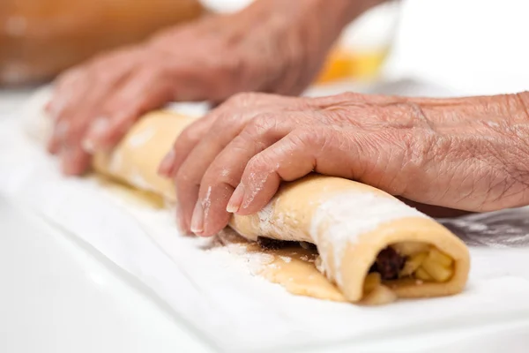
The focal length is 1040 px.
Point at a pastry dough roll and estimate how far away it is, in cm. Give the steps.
Location: (318, 221)
Opposite edges: (99, 154), (466, 276)
Apparent span = √((466 - 99)² + (276 - 154)²) = 387 px
True span ≈ 25.0 cm
Depth = focal length × true span / apparent span = 1040 × 25.0 / 387 = 67.2 cm
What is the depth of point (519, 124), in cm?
74.9
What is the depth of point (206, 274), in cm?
71.8
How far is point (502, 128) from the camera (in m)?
0.75
